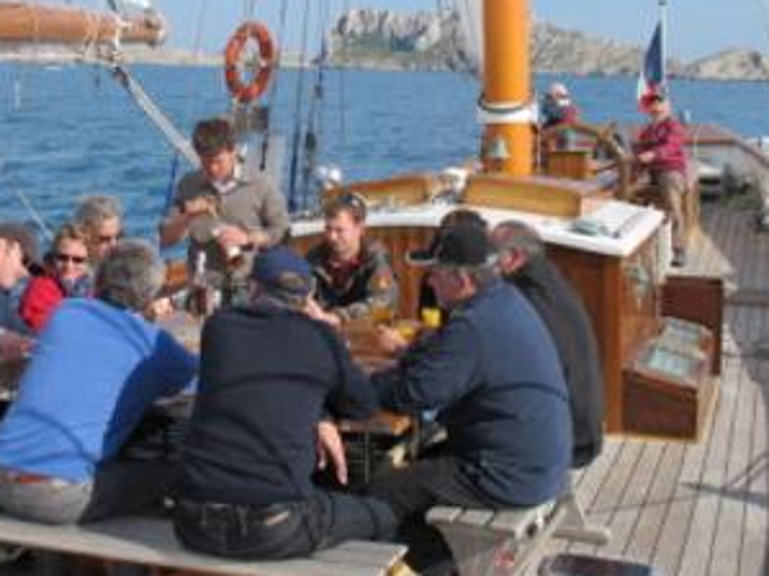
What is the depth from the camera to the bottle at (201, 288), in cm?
566.4
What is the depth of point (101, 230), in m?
5.68
